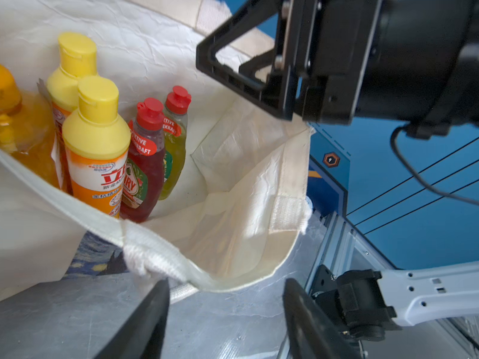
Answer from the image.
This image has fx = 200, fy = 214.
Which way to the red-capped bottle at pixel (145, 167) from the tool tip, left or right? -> Left!
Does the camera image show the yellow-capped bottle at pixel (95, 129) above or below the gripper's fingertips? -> The yellow-capped bottle at pixel (95, 129) appears above the gripper's fingertips in the camera image.
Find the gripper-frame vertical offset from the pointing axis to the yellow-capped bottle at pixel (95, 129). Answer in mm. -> The gripper's vertical error to the yellow-capped bottle at pixel (95, 129), expressed in its own frame, is 44 mm up.
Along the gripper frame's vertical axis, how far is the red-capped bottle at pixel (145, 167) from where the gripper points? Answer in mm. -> The up/down offset of the red-capped bottle at pixel (145, 167) from the tool axis, in the end effector's frame, is 21 mm down.
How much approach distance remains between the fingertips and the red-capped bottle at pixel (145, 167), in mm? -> Roughly 176 mm.
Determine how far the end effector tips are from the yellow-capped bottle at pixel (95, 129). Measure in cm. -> The yellow-capped bottle at pixel (95, 129) is 16.2 cm away.
